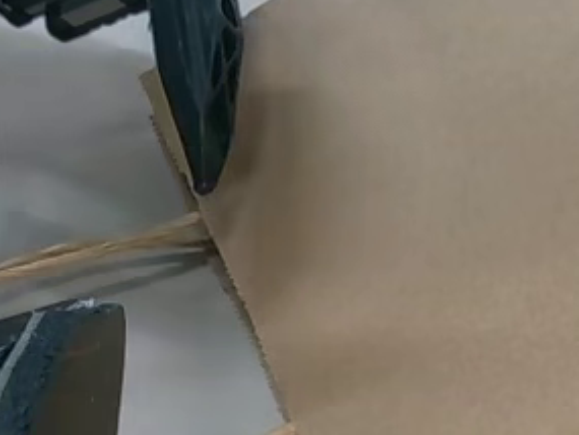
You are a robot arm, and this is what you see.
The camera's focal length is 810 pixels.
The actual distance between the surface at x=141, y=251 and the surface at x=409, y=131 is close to 81 mm.
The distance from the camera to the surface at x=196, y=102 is 187 mm.
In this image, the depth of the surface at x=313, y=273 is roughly 188 mm.
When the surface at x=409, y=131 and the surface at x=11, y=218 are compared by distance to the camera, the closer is the surface at x=409, y=131.
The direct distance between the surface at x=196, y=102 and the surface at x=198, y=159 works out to 14 mm.
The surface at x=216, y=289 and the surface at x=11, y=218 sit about 64 mm from each other.
